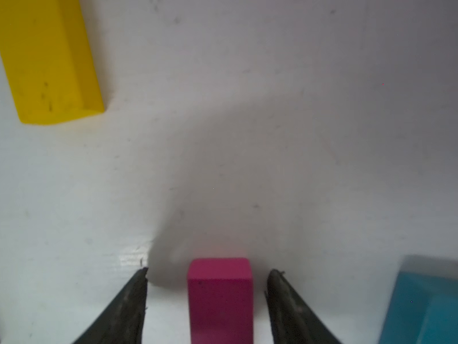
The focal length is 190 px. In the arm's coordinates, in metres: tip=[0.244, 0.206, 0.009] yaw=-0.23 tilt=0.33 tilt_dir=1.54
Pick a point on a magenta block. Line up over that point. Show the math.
Magenta block: pixel (219, 297)
Spot straight below the gripper: (212, 282)
Gap right in the image ≈ 0.003 m
Gap up in the image ≈ 0.003 m
Image right, in the arm's axes = (cos(yaw), sin(yaw)) = (cos(-0.23), sin(-0.23)) = (0.974, -0.228)
Image up, in the arm's axes = (-sin(yaw), cos(yaw)) = (0.228, 0.974)
Move = gap right × image right + gap up × image up = 0.003 × (0.974, -0.228) + 0.003 × (0.228, 0.974) = (0.004, 0.002) m
New position = tip + move = (0.244, 0.206) + (0.004, 0.002) = (0.248, 0.208) m
Distance to move = √(0.004² + 0.002²) = 0.004 m
Lined up before moving (within 0.02 m)? 0.004 < 0.02, so yes
